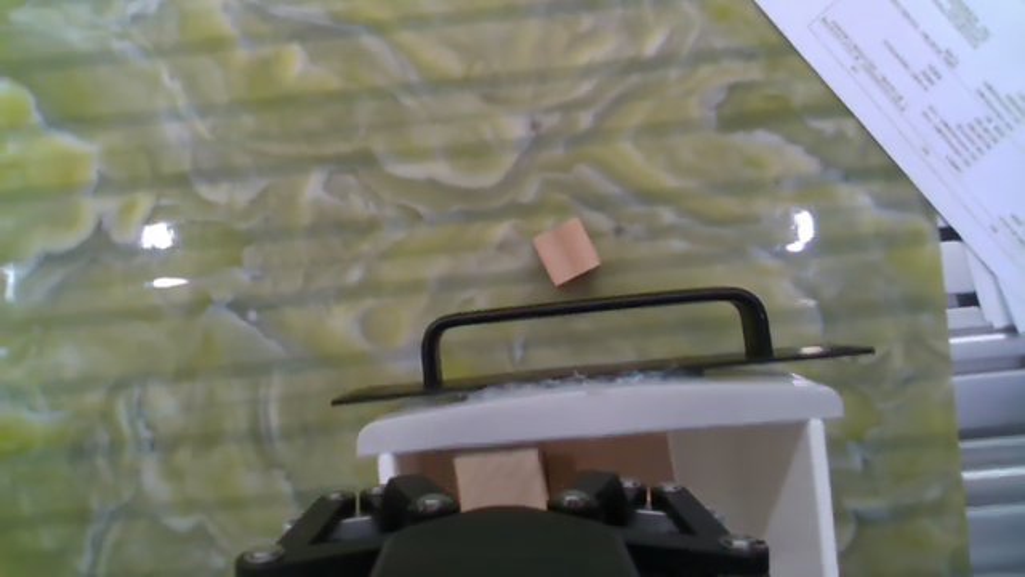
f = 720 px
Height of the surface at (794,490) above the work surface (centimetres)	16
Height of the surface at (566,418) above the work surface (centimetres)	19
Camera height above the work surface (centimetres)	44
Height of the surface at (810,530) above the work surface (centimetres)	17
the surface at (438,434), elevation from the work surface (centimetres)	19
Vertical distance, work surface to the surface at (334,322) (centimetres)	0
